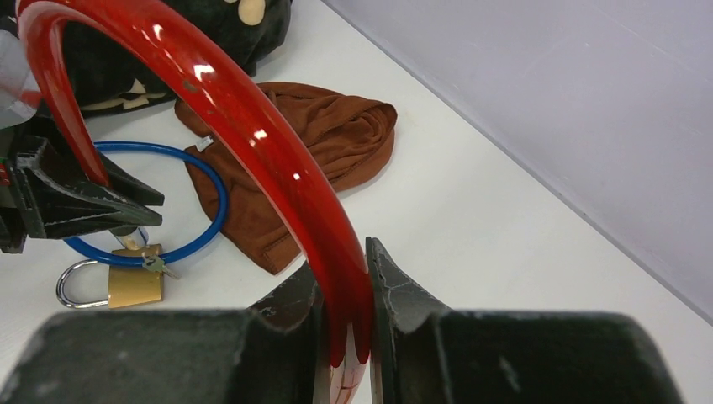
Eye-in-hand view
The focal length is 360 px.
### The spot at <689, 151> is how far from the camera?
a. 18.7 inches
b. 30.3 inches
a

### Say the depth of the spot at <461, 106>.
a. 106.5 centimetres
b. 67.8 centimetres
b

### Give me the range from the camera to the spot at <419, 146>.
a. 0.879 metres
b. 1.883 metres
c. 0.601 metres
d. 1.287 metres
c

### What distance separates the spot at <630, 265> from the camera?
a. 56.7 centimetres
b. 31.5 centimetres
a

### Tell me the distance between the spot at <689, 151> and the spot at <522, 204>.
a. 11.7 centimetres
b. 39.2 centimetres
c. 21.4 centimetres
c

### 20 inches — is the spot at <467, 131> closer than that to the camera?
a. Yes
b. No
b

